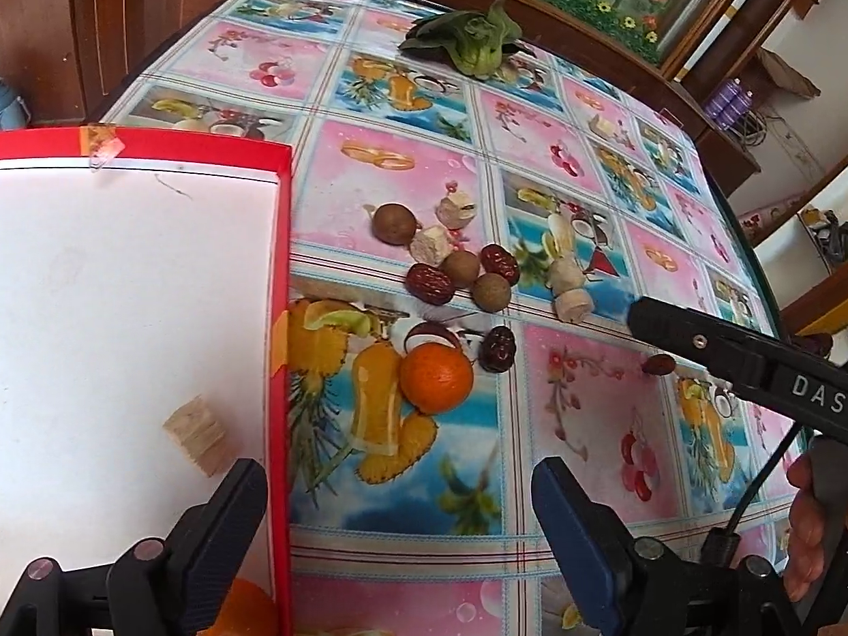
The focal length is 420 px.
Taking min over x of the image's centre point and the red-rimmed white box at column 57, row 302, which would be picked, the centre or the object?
the object
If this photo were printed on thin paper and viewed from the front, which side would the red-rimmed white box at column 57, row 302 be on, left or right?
left
